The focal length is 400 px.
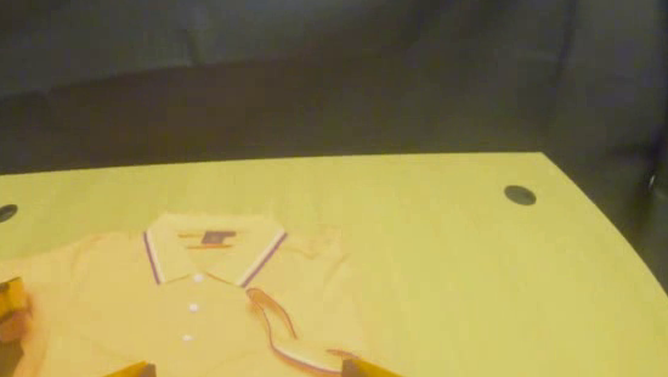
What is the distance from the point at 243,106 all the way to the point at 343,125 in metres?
0.17

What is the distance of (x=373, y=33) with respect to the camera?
56.2cm

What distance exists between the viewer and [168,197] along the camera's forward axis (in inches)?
20.51

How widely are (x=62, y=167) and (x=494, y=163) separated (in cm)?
80.1

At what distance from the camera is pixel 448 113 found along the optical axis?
0.65 metres

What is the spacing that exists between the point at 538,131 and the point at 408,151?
0.935ft

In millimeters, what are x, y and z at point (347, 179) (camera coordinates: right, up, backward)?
(22, 16, -587)

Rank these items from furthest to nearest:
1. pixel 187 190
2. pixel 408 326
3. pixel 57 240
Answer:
pixel 187 190, pixel 57 240, pixel 408 326

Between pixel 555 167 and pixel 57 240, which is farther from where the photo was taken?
pixel 555 167

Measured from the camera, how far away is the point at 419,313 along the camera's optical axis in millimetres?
370

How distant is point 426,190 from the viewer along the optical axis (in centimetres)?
57.0

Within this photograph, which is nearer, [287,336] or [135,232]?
[287,336]

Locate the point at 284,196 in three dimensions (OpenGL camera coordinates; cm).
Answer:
(-6.8, -1.3, -54.0)

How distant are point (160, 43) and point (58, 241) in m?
0.37

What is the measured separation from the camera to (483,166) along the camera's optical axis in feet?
2.12

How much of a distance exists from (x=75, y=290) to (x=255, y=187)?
0.30 metres

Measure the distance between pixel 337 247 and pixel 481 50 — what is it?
0.46 metres

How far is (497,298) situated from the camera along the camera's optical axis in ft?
1.27

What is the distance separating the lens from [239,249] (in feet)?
1.39

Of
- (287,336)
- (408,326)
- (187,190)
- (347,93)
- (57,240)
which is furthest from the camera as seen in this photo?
(347,93)

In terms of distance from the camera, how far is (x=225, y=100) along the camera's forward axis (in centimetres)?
58.9

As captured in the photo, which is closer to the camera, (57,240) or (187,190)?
(57,240)

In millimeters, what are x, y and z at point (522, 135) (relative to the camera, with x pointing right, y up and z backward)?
(375, 117, -690)
